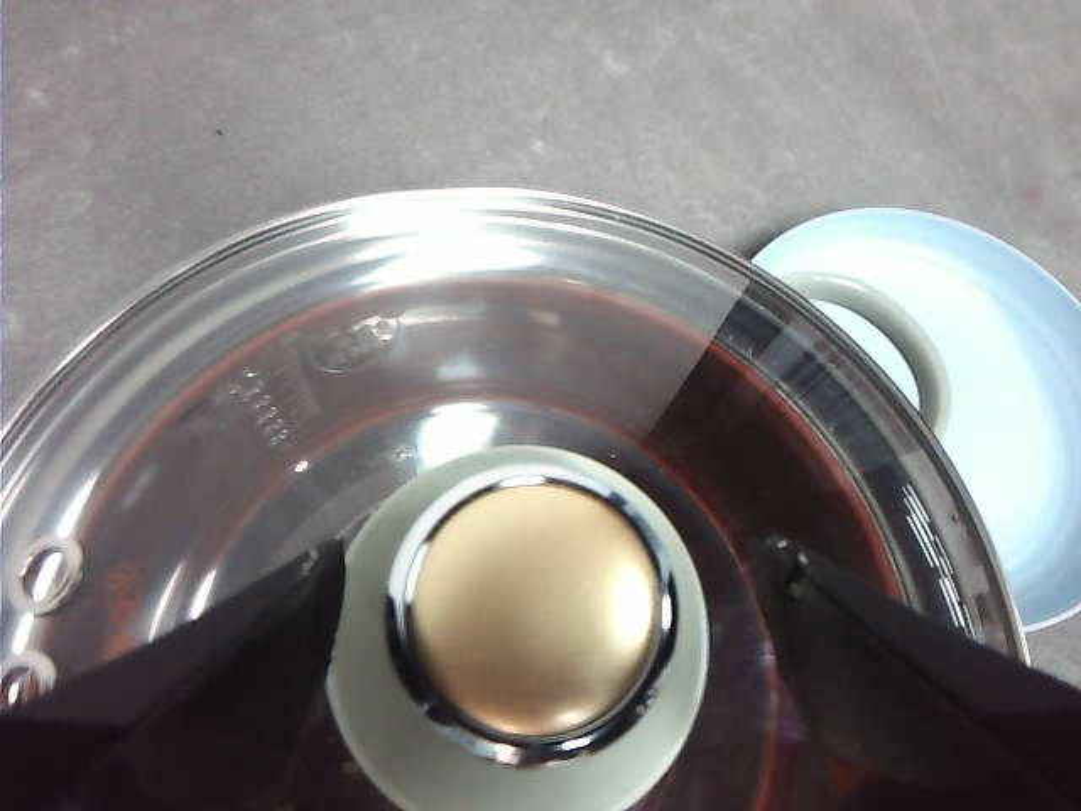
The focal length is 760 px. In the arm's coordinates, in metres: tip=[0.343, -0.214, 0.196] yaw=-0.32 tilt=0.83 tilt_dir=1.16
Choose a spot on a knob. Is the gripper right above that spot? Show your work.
Knob: pixel (536, 614)
Going straight down, the gripper lands at: (552, 561)
Offset right in the image ≈ -0.003 m
Offset up in the image ≈ -0.012 m
Image right, in the arm's axes = (cos(yaw), sin(yaw)) = (cos(-0.32), sin(-0.32)) = (0.949, -0.315)
Image up, in the arm's axes = (-sin(yaw), cos(yaw)) = (0.315, 0.949)
Move = offset right × image right + offset up × image up = -0.003 × (0.949, -0.315) + (-0.012) × (0.315, 0.949) = (-0.007, -0.010) m
Target = tip + move = (0.343, -0.214) + (-0.007, -0.010) = (0.336, -0.224) m
Length of the move = √((-0.007)² + (-0.010)²) = 0.012 m
Lined up (within 0.02 m)? 0.012 < 0.02, so yes
